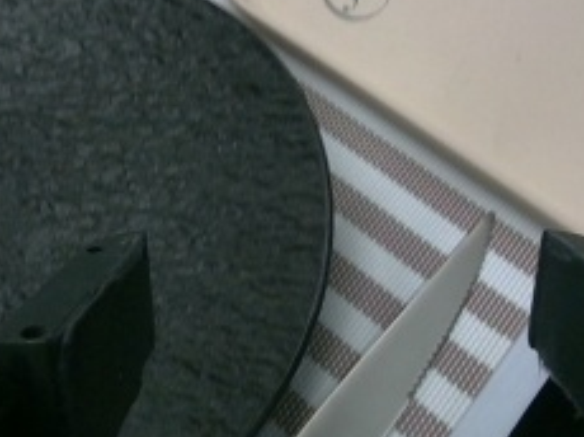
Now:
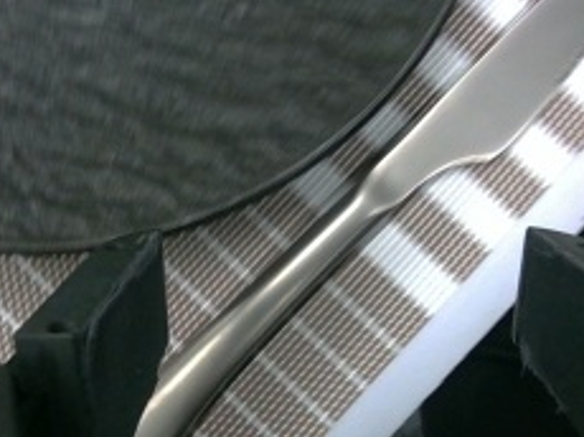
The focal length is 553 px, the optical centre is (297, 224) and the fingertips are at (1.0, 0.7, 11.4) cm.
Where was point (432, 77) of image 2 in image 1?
[305, 397]
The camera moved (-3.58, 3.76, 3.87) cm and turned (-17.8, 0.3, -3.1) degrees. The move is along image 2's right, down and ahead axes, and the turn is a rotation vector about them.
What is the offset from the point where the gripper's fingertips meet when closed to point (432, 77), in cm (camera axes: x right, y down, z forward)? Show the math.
In image 1: (305, 397)
Lens distortion: small
Without the rotation = (305, 397) rotated by (17.8, -0.3, 3.1) degrees = (297, 220)
Parallax in y = 220 - 77 = 143 px
Pixels from centre = 220 - 224 = -4 px
Depth = (focal length · move down - pixels from centre · move ahead) / parallax = (553 · 3.76 - (-4) · 3.87) / 143 = (2079.28 - (-15.48)) / 143 = 2094.76 / 143 = 14.6 cm
Right of the camera = (x - centre x) · depth / focal length = (432 - 297) · 14.6 / 553 = 3.6 cm
Down from the camera = (y - centre y) · depth / focal length = (77 - 224) · 14.6 / 553 = -3.9 cm
Offset = (right, down, depth) - fingertips = (3.6, -3.9, 14.6) - (1.0, 0.7, 11.4) = (2.6, -4.6, 3.2) cm
Would closing now pinch that exact spot? no
